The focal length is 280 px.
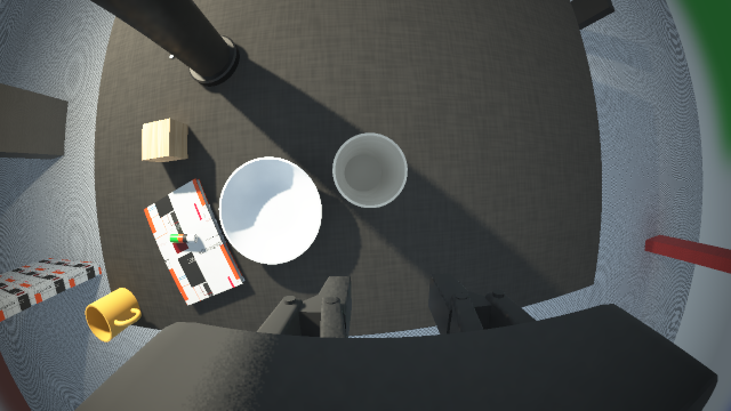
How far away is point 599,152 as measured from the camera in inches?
18.47

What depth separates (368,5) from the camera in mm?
396

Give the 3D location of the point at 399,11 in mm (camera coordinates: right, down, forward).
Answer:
(59, -338, 402)

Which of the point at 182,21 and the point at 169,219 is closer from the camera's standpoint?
the point at 182,21

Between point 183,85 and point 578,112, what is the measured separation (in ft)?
2.555

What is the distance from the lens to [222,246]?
0.393 metres

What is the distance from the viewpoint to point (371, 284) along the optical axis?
43.7cm

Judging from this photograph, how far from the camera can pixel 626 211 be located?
4.327 ft

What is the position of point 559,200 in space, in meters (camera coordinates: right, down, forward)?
(0.388, -0.010, 0.464)

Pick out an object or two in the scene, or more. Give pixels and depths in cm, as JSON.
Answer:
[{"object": "mug", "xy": [113, 313], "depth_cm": 32.1}, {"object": "book", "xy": [198, 259], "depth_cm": 39.1}, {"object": "battery", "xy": [183, 238], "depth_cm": 37.2}, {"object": "cup", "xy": [369, 170], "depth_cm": 41.7}, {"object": "cube", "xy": [165, 140], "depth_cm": 32.9}, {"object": "bowl", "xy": [270, 210], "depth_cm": 40.7}]

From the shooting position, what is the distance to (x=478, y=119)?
432 millimetres

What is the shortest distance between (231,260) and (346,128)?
0.276m

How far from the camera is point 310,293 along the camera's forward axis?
428 millimetres

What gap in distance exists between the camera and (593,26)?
46.75 inches

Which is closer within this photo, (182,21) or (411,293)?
(182,21)

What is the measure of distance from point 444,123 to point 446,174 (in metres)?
0.083

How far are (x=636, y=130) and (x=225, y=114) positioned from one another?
2417mm

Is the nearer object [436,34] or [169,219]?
[169,219]
